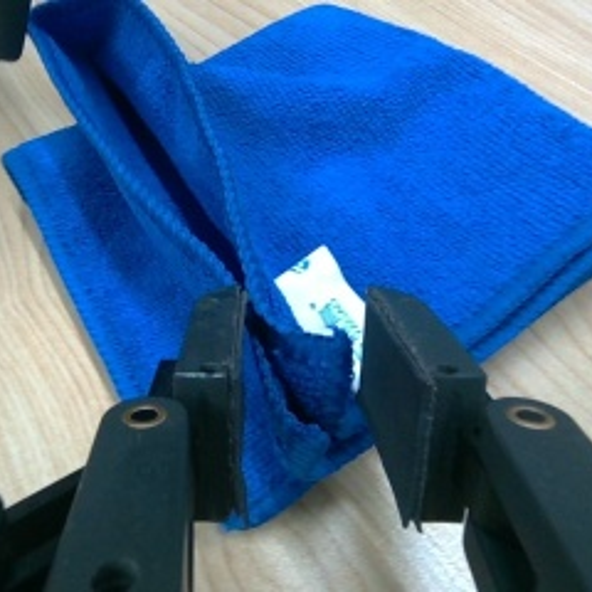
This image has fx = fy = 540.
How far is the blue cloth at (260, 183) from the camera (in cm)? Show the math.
Physical span ≈ 13.8 cm
Opposite edges: (83, 315), (443, 47)
Apparent span = √((443 - 83)² + (315 - 47)²) = 449 px
Distance = focal length · physical span / apparent span = 540 · 13.8 / 449 = 16.6 cm
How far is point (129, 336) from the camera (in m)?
0.13
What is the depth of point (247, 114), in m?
0.17
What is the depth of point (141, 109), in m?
0.15
